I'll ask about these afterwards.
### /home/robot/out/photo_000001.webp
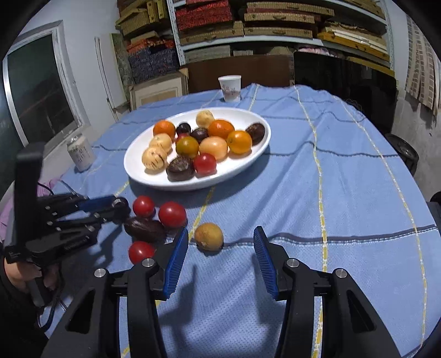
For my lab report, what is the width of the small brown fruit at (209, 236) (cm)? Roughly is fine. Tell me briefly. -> That'd be about 3 cm.
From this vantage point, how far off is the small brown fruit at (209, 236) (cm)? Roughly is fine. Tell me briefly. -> Somewhere near 15 cm.
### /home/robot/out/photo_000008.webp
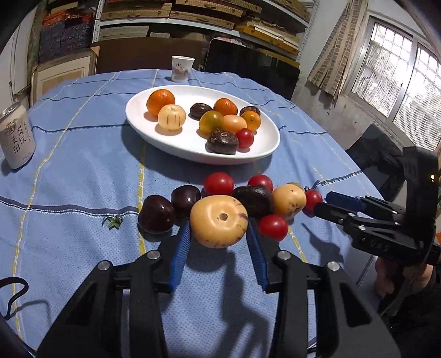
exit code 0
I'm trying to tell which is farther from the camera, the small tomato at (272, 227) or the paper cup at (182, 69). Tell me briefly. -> The paper cup is more distant.
